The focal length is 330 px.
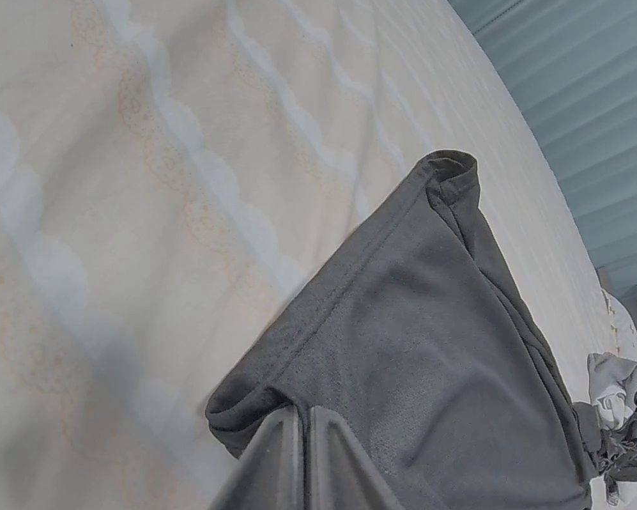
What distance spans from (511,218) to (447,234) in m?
0.252

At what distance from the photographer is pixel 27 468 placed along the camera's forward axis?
0.208ft

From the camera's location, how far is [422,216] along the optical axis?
0.720 feet

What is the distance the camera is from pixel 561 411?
1.039ft

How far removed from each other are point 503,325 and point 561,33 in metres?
1.520

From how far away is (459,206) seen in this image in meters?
0.242

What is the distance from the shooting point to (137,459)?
0.084m

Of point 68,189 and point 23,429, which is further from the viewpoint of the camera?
point 68,189

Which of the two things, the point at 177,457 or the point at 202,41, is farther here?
the point at 202,41

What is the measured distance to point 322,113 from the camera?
0.640ft

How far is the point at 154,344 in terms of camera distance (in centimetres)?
10.0

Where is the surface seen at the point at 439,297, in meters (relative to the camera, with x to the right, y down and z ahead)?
(0.078, 0.027, 0.206)

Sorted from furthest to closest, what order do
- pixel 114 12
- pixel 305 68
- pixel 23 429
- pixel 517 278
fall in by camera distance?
pixel 517 278 → pixel 305 68 → pixel 114 12 → pixel 23 429

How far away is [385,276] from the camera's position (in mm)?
173

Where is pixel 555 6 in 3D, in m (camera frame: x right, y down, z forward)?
(0.996, -1.012, 0.980)

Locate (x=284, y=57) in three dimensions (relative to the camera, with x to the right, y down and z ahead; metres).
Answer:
(-0.021, -0.125, 0.190)

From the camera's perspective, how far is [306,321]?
0.433ft

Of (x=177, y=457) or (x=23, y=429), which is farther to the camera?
(x=177, y=457)

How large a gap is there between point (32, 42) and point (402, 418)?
9.24 inches

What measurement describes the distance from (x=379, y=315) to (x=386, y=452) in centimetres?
6.6

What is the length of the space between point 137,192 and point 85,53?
0.067 meters

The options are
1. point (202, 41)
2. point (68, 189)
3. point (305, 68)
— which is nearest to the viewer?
point (68, 189)

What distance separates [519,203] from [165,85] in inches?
20.59
